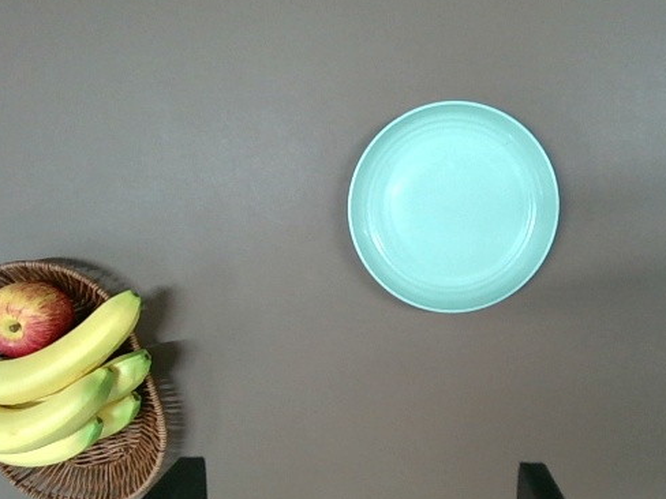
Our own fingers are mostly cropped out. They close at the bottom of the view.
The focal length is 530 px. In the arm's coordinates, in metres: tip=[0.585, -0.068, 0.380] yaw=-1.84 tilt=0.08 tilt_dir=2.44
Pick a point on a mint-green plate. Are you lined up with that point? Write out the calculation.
Mint-green plate: pixel (453, 190)
Where the gripper would land: (398, 294)
Error right in the picture ≈ 0.055 m
Error up in the picture ≈ 0.100 m
Picture right, in the arm's axes = (cos(yaw), sin(yaw)) = (cos(-1.84), sin(-1.84)) = (-0.266, -0.964)
Picture up, in the arm's axes = (-sin(yaw), cos(yaw)) = (0.964, -0.266)
Move = error right × picture right + error up × picture up = 0.055 × (-0.266, -0.964) + 0.100 × (0.964, -0.266) = (0.082, -0.080) m
New position = tip + move = (0.585, -0.068) + (0.082, -0.080) = (0.667, -0.148) m
Distance to move = √(0.082² + (-0.080)²) = 0.115 m
Lined up (within 0.02 m)? 0.115 ≥ 0.02, so no
